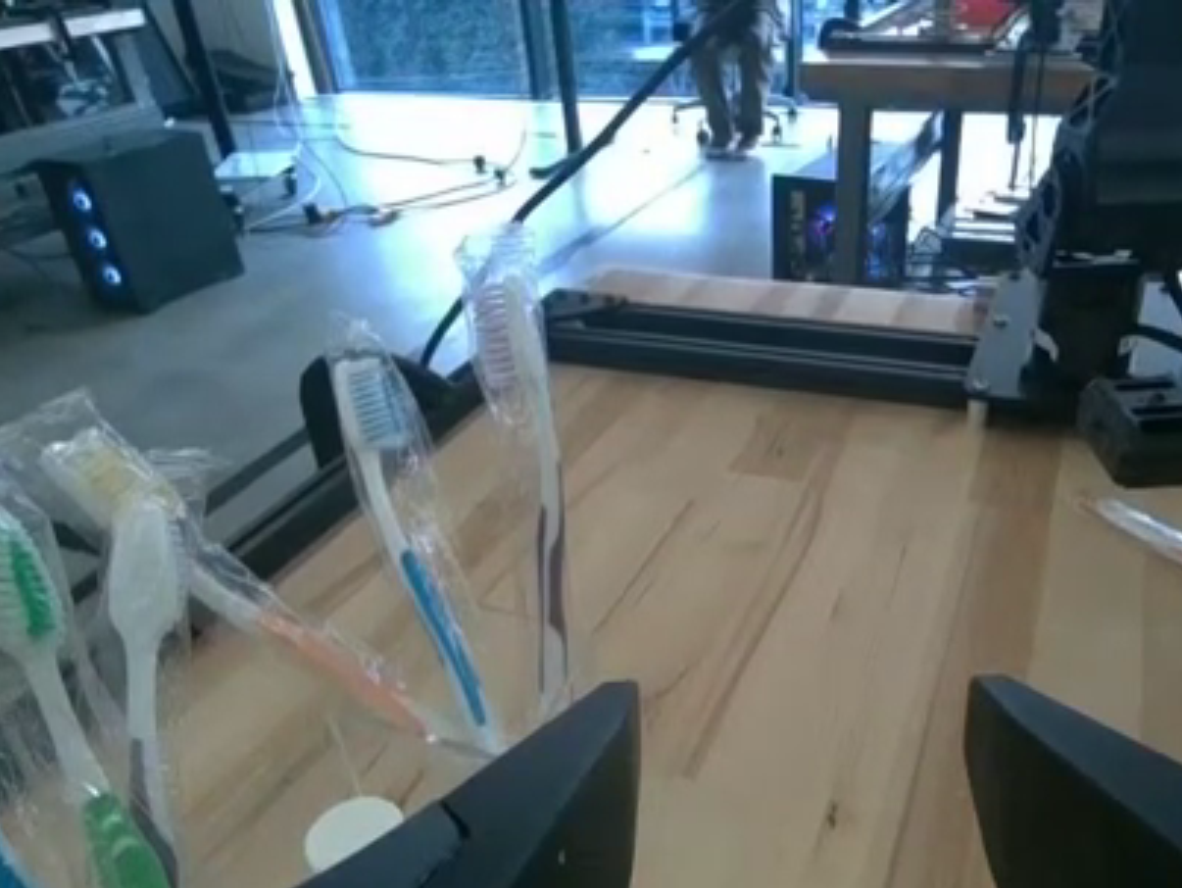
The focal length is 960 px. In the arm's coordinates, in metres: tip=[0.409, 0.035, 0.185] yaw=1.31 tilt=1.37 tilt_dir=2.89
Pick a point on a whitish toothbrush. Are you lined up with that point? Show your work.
Whitish toothbrush: pixel (142, 571)
Spot straight below the gripper: below the picture
Offset right in the picture ≈ -0.144 m
Offset up in the picture ≈ 0.095 m
Picture right, in the arm's axes = (cos(yaw), sin(yaw)) = (cos(1.31), sin(1.31)) = (0.258, 0.966)
Picture up, in the arm's axes = (-sin(yaw), cos(yaw)) = (-0.966, 0.258)
Move = offset right * picture right + offset up * picture up = -0.144 * (0.258, 0.966) + 0.095 * (-0.966, 0.258) = (-0.129, -0.115) m
New position = tip + move = (0.409, 0.035) + (-0.129, -0.115) = (0.280, -0.080) m
Length of the move = sqrt((-0.129)^2 + (-0.115)^2) = 0.173 m
Lined up (within 0.02 m)? 0.173 >= 0.02, so no
